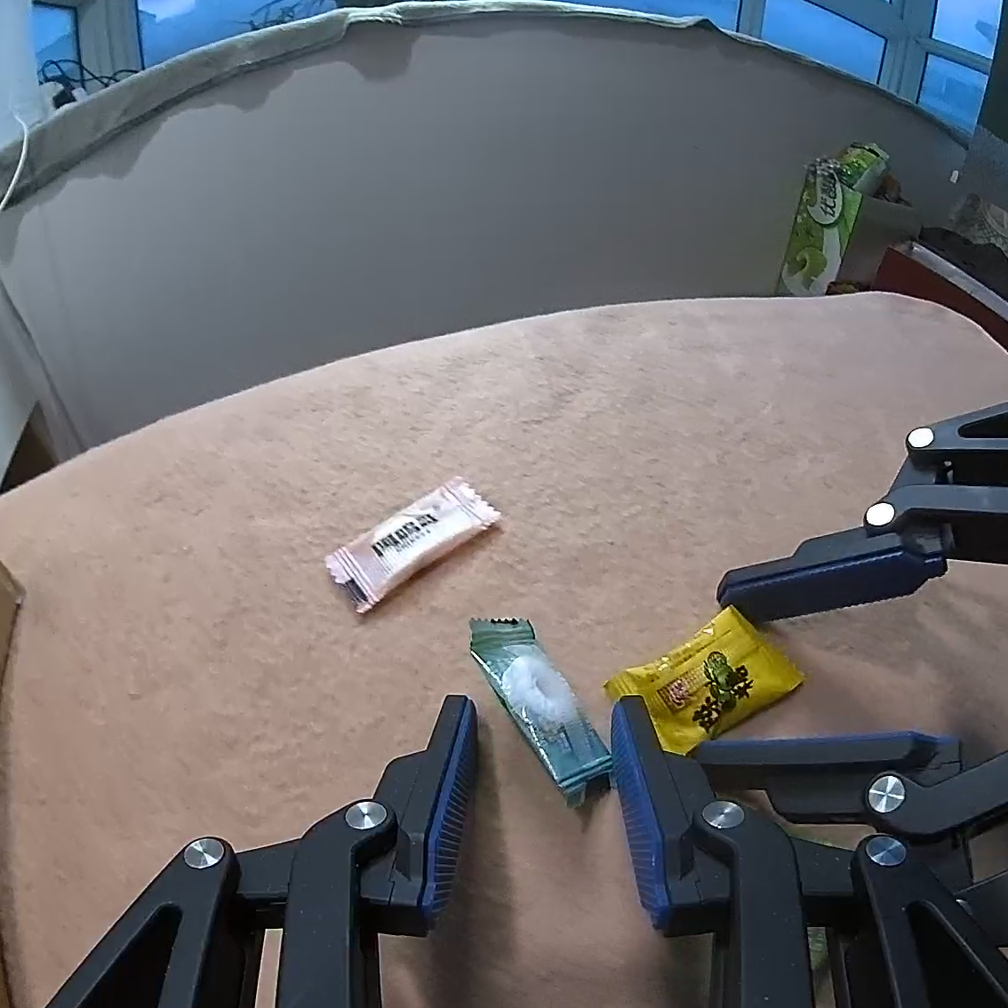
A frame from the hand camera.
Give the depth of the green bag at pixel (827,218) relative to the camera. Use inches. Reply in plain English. The camera is separated from the green bag at pixel (827,218) by 24.3 in.
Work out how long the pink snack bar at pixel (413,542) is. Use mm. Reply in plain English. At full length, the pink snack bar at pixel (413,542) measures close to 49 mm.
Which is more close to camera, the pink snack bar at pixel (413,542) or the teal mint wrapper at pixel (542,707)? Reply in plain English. Comparing the pink snack bar at pixel (413,542) with the teal mint wrapper at pixel (542,707), the nearer to the camera is the teal mint wrapper.
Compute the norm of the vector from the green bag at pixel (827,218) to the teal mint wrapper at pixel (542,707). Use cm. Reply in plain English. The teal mint wrapper at pixel (542,707) lies at a distance from the green bag at pixel (827,218) of about 86.9 cm.
